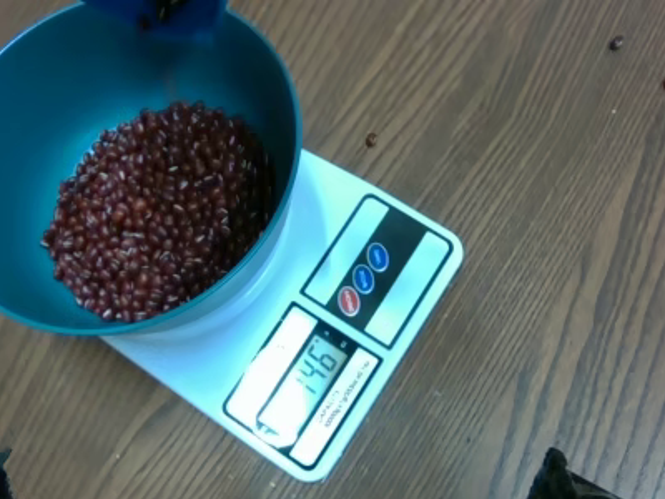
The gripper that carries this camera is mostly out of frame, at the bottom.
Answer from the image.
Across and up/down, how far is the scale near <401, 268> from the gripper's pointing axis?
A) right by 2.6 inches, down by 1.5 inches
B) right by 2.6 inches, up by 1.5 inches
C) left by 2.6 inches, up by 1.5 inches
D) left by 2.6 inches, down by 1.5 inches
A)
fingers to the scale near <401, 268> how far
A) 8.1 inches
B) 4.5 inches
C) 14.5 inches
A)
